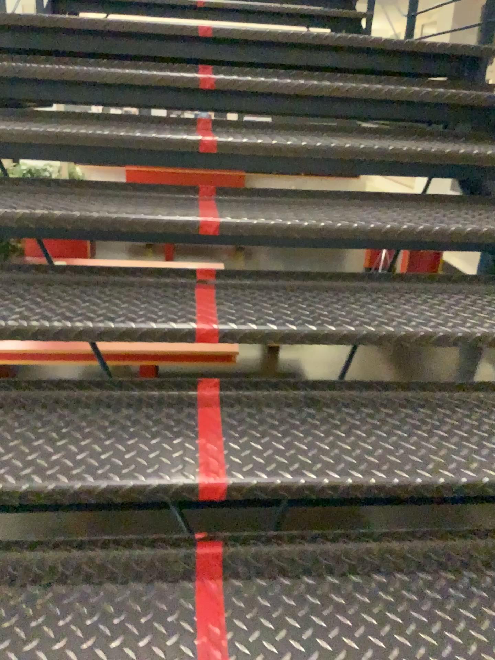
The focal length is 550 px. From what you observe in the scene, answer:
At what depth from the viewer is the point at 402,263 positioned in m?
1.56

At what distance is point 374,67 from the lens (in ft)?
7.07

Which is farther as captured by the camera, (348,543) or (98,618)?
(348,543)

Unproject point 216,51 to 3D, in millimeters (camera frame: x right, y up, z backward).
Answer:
(-112, 1018, -2076)

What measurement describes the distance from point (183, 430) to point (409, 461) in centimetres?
45

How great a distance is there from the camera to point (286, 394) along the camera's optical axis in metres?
1.25

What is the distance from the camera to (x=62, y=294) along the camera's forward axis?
1322 mm

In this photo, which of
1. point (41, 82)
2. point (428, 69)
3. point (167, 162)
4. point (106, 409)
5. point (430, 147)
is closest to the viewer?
point (106, 409)

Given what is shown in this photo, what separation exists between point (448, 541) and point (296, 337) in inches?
20.0

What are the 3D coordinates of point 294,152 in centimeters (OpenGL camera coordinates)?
(14, 50, -163)

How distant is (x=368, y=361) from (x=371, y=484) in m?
0.35

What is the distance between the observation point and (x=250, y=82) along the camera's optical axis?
2.01m

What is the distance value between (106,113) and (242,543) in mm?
1420

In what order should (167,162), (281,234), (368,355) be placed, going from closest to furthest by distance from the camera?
1. (368,355)
2. (281,234)
3. (167,162)

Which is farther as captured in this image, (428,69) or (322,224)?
(428,69)

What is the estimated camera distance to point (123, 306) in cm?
126

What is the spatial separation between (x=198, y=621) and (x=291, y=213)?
0.97 m

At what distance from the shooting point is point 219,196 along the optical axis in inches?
63.3

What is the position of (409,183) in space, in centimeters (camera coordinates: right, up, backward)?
(53, 45, -180)

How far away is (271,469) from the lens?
1.02 m

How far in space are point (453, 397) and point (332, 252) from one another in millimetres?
522

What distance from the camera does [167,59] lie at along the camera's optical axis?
2.06 m

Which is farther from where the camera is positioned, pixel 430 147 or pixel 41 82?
pixel 41 82
